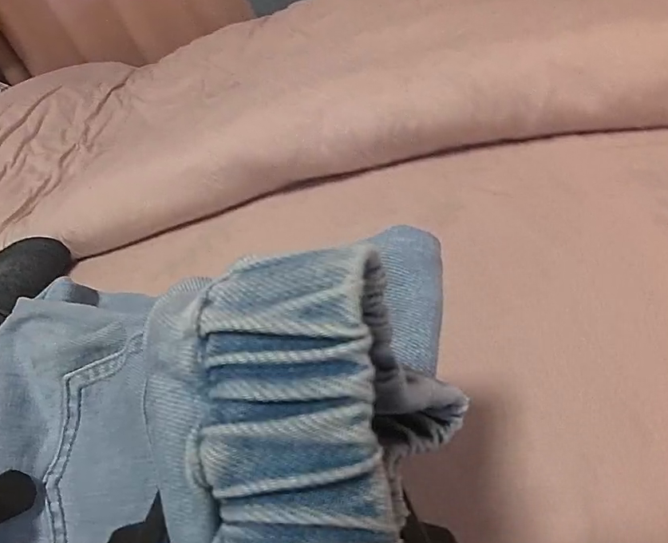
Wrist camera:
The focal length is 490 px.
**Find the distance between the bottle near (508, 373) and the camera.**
Not in this picture

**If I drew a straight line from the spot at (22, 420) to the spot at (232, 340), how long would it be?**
158 millimetres

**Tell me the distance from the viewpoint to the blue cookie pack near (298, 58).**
No blue cookie pack in this image

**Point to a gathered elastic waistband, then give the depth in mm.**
(300, 463), 72 millimetres

